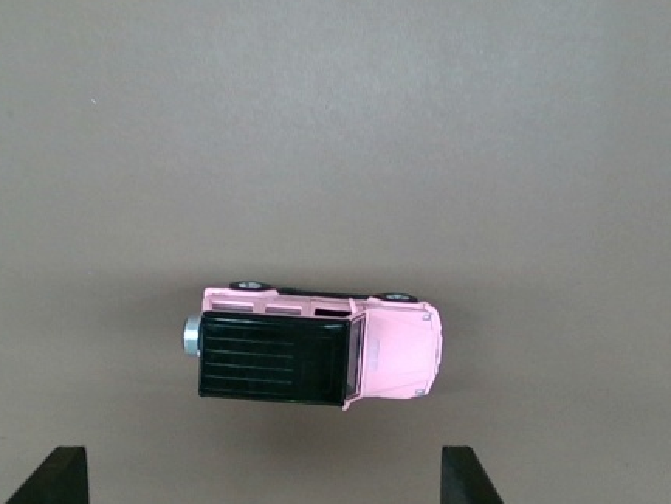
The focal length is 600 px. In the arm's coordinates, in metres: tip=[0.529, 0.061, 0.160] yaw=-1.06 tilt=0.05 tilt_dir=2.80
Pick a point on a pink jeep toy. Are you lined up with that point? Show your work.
Pink jeep toy: at (265, 341)
Going straight down, the gripper lands at: (292, 331)
Gap right in the picture ≈ -0.013 m
Gap up in the picture ≈ -0.005 m
Picture right, in the arm's axes = (cos(yaw), sin(yaw)) = (cos(-1.06), sin(-1.06)) = (0.489, -0.872)
Picture up, in the arm's axes = (-sin(yaw), cos(yaw)) = (0.872, 0.489)
Move = gap right · picture right + gap up · picture up = -0.013 · (0.489, -0.872) + (-0.005) · (0.872, 0.489) = (-0.011, 0.009) m
Target = tip + move = (0.529, 0.061) + (-0.011, 0.009) = (0.518, 0.070) m
Length of the move = √((-0.011)² + 0.009²) = 0.014 m
Lined up (within 0.02 m)? 0.014 < 0.02, so yes
